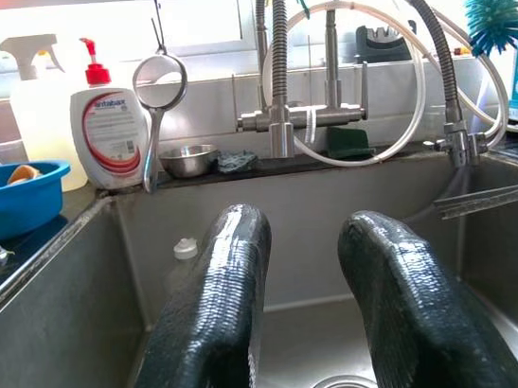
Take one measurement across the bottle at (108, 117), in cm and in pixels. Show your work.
Actual size ≈ 15.8 cm
Opposite edges: (103, 65), (116, 188)
Apparent size = √((116 - 103)² + (188 - 65)²) = 124 px
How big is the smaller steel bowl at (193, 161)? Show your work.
Actual size ≈ 7.5 cm
Opposite edges: (161, 164), (216, 159)
Apparent size = √((216 - 161)² + (164 - 159)²) = 55 px
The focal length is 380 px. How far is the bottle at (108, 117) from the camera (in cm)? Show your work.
Depth = focal length × actual size / apparent size = 380 × 15.8 / 124 = 48.4 cm
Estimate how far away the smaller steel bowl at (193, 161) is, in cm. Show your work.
Depth = focal length × actual size / apparent size = 380 × 7.5 / 55 = 51.8 cm
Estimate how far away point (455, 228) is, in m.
0.597
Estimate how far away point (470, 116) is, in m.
0.541
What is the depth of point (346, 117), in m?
0.538
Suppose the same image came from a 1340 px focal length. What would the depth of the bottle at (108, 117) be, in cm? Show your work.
Depth = focal length × actual size / apparent size = 1340 × 15.8 / 124 = 170.7 cm
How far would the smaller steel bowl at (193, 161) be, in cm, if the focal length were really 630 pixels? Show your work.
Depth = focal length × actual size / apparent size = 630 × 7.5 / 55 = 85.9 cm
